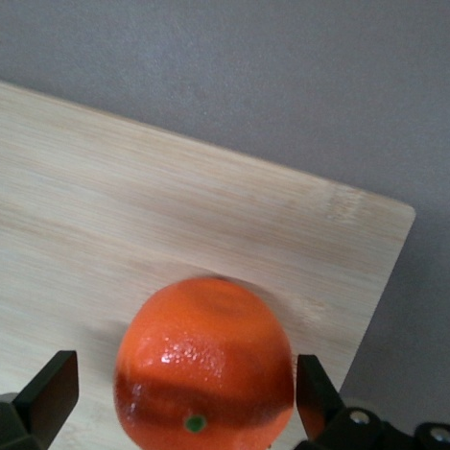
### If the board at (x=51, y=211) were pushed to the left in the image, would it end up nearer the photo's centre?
No.

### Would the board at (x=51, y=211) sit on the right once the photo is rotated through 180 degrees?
Yes.

